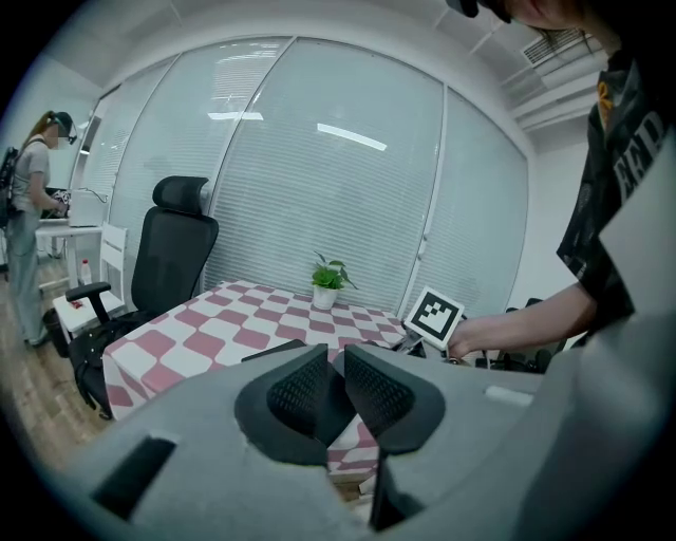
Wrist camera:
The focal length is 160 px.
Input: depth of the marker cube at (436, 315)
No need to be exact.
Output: About 19 centimeters
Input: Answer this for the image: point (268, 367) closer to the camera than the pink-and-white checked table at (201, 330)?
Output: Yes
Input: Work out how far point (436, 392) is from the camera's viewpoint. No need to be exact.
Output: About 4 centimeters
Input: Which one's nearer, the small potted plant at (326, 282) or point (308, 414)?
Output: Point (308, 414)
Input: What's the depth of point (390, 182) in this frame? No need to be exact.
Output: About 72 centimeters
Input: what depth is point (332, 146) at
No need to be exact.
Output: About 67 centimeters
